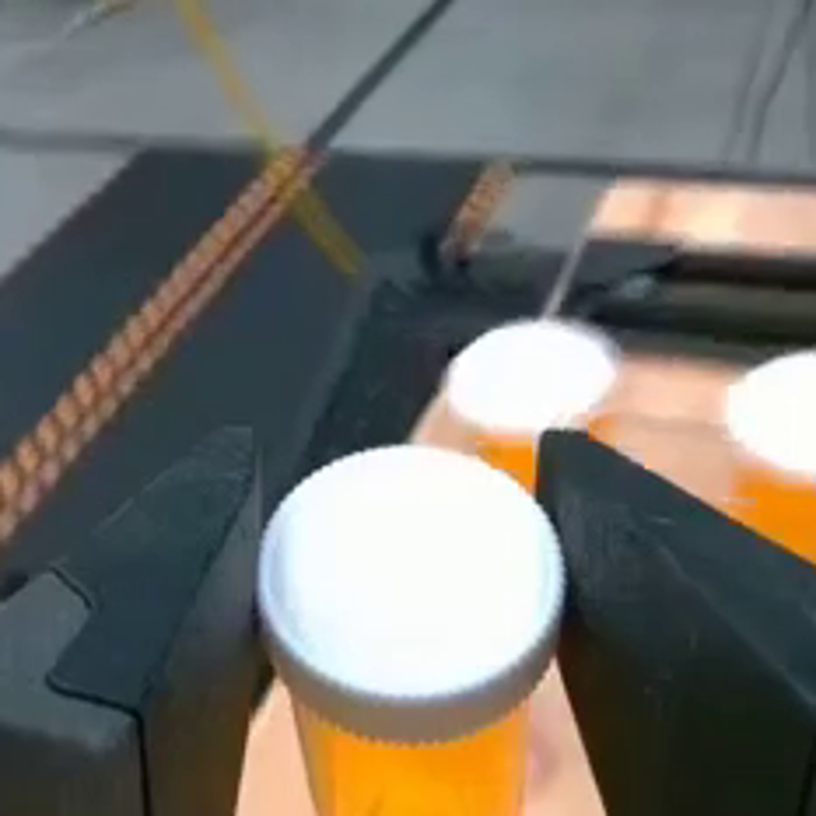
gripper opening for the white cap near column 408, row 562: 24 millimeters
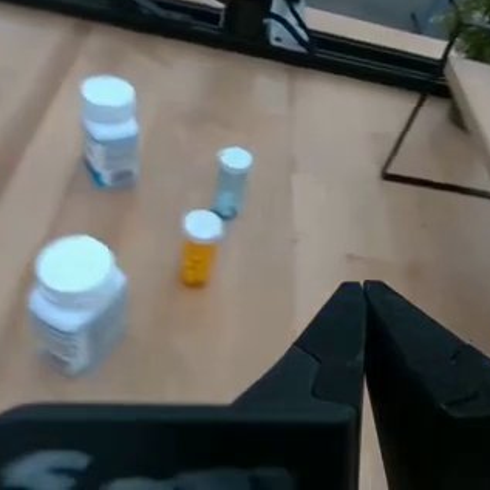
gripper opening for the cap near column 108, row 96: 38 millimeters
